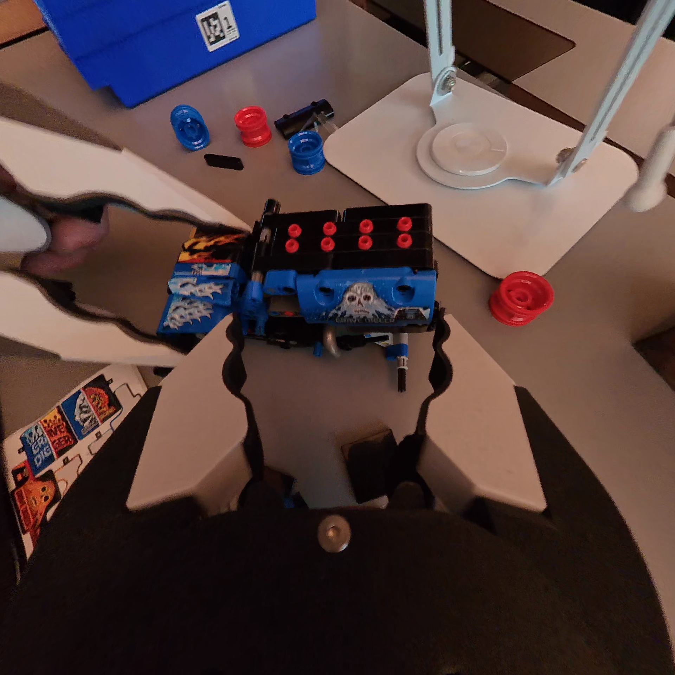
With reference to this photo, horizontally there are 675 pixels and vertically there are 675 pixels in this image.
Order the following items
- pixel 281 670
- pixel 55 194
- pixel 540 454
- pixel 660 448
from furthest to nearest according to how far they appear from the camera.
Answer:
pixel 660 448 > pixel 55 194 > pixel 540 454 > pixel 281 670

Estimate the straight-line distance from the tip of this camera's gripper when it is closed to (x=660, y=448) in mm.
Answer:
193

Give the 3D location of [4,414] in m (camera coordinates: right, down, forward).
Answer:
(-0.234, 0.054, 0.199)

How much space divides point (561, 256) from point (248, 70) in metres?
0.394

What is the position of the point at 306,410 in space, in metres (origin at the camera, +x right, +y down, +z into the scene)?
(-0.020, 0.047, 0.182)

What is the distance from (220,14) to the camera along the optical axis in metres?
0.308

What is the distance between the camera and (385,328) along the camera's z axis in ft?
0.427

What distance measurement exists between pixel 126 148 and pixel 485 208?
36.3cm

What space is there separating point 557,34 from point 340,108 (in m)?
0.253

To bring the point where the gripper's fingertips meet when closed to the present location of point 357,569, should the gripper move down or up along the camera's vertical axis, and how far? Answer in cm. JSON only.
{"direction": "down", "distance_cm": 5.2}

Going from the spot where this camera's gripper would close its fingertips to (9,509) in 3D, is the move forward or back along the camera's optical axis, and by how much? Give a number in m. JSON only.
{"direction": "forward", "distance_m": 0.022}

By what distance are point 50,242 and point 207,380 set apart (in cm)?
14.9

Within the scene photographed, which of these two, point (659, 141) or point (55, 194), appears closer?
point (659, 141)

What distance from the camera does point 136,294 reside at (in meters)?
0.228

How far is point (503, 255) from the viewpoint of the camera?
0.681 feet

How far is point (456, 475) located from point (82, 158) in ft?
0.600

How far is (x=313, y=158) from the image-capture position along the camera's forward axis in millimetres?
249

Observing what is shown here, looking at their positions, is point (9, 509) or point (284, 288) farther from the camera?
point (9, 509)

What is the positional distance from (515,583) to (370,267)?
9.8cm

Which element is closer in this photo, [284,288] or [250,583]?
[250,583]

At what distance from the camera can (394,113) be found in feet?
0.908

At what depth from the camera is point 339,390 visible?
18.4cm

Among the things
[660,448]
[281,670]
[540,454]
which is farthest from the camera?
[660,448]

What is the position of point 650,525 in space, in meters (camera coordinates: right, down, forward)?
(0.159, 0.096, 0.144)

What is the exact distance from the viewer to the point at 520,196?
226 millimetres

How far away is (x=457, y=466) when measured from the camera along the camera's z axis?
6.4 centimetres

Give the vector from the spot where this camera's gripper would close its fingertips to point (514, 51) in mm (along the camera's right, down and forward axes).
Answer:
(188, -289, 149)
